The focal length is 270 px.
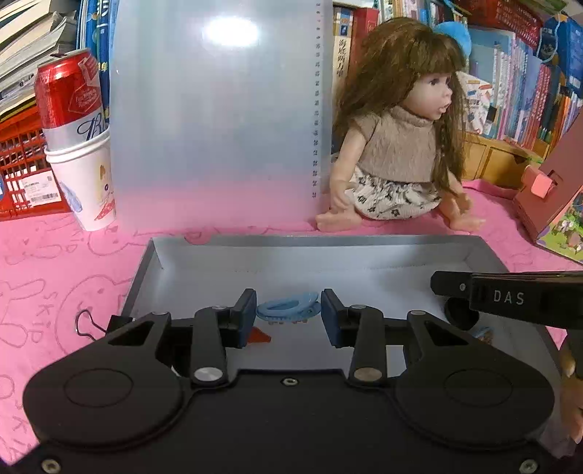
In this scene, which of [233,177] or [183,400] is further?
[233,177]

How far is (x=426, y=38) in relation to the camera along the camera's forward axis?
191 mm

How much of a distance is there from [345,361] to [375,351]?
0.325ft

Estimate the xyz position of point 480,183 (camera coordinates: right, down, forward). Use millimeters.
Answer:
(343, -83, 398)

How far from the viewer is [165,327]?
8.1 centimetres

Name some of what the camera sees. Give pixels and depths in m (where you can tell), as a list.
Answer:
- white paper cup (87, 186): 0.205 m
- pink cardboard house (554, 204)
- red can (69, 98)
- pink cloth (55, 274)
- shallow grey box (328, 241): 0.208 m
- doll (397, 146): 0.269 m

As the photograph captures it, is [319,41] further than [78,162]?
Yes

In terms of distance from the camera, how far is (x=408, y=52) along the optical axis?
0.635 feet

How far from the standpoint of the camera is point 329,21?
21.6 centimetres

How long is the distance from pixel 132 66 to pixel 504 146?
0.59 meters

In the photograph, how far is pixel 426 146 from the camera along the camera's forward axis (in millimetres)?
268

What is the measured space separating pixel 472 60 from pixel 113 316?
0.59 metres

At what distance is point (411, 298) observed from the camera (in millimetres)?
197

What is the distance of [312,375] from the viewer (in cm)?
6.0

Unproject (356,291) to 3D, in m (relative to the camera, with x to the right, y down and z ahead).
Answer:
(0.050, 0.047, 0.199)

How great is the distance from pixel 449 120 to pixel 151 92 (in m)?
0.32

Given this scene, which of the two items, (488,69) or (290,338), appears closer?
(290,338)

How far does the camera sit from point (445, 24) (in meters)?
0.27
